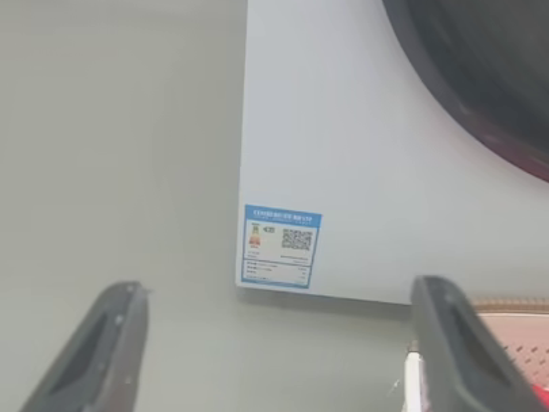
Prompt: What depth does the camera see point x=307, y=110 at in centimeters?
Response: 48.5 cm.

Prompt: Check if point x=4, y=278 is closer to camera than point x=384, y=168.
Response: No.

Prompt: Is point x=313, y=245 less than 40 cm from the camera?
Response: No.

